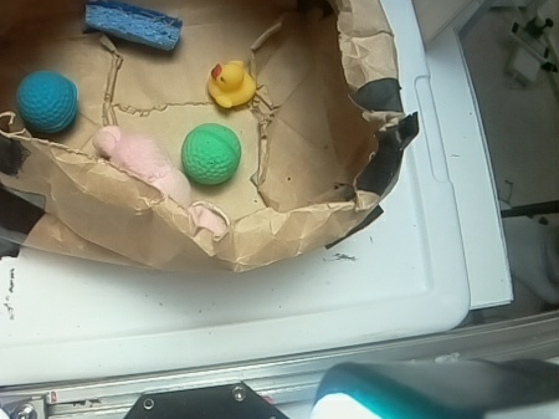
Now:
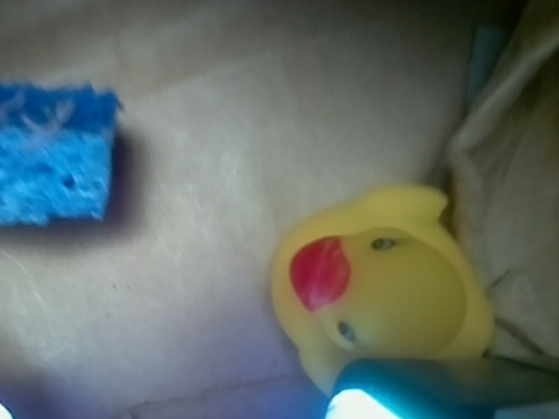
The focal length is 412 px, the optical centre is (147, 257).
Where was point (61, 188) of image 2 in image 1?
[167, 38]
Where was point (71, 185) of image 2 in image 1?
[170, 38]
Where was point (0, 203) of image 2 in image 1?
[150, 38]
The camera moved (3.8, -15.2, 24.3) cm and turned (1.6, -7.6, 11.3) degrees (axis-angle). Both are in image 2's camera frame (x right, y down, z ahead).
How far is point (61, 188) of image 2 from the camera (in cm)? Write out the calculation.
Match in image 1: (167, 38)
Lens distortion: small
With the camera's turn undone = (167, 38) rotated by (-1.6, 7.6, -11.3) degrees = (179, 46)
Disparity in y = 46 - 188 = -142 px
Pixels from centre = 46 - 257 = -211 px
Depth = (focal length * move down - pixels from centre * move ahead) / disparity = (412 * (-15.2) - (-211) * 24.3) / (-142) = (-6262.4 - (-5127.3)) / (-142) = -1135.1 / (-142) = 8.0 cm
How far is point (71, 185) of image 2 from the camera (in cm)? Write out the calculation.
Match in image 1: (170, 38)
Lens distortion: small
With the camera's turn undone = (170, 38) rotated by (-1.6, 7.6, -11.3) degrees = (182, 45)
Disparity in y = 45 - 185 = -140 px
Pixels from centre = 45 - 257 = -212 px
Depth = (focal length * move down - pixels from centre * move ahead) / disparity = (412 * (-15.2) - (-212) * 24.3) / (-140) = (-6262.4 - (-5151.6)) / (-140) = -1110.8 / (-140) = 7.9 cm
